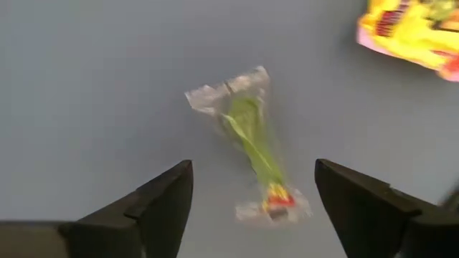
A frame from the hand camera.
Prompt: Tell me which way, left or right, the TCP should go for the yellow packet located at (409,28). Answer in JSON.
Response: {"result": "right"}

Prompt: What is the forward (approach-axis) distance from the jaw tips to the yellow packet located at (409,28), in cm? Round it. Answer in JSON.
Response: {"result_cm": 1}

